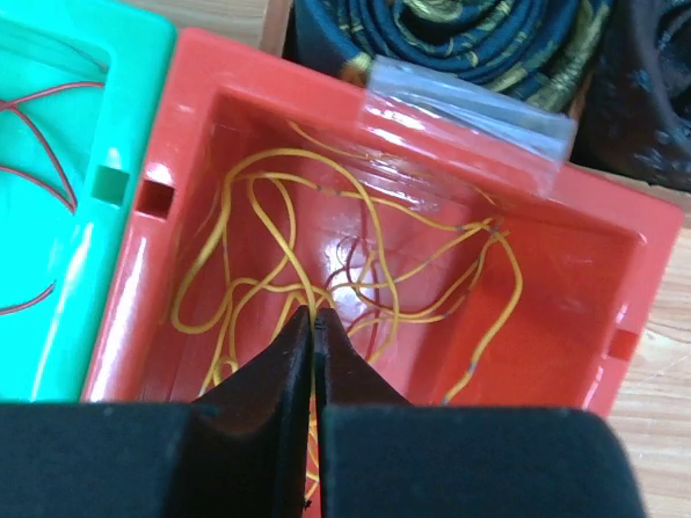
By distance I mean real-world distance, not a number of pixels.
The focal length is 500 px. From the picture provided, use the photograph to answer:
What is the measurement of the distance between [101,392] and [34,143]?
10.4 cm

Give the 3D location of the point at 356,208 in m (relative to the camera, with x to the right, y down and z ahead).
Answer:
(0.004, -0.018, 0.179)

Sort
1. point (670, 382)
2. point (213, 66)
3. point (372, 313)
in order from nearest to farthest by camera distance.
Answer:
point (213, 66) → point (372, 313) → point (670, 382)

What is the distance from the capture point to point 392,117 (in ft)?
0.34

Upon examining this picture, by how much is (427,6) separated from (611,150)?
64 millimetres

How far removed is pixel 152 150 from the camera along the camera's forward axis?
0.323 ft

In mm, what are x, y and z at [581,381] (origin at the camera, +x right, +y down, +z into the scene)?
(57, 30, 122)

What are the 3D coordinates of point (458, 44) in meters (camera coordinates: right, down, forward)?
(0.032, -0.061, 0.142)

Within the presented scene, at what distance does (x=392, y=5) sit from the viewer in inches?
5.44

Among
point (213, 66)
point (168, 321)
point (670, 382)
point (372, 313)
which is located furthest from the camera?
point (670, 382)

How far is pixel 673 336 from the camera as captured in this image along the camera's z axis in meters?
0.21

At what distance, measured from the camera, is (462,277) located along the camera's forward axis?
0.612ft

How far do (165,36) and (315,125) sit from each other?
0.03 m

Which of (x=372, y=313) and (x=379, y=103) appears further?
(x=372, y=313)

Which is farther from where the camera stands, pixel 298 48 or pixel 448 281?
pixel 448 281

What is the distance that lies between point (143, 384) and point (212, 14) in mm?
125

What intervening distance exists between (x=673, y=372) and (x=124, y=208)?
22.2 centimetres

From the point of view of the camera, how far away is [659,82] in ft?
0.35

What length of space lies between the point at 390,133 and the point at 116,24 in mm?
57

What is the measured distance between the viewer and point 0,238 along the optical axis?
0.17 metres

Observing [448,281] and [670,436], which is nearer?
[448,281]

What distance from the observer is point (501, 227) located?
17.3 cm

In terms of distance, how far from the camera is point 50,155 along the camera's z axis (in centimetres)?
16.0
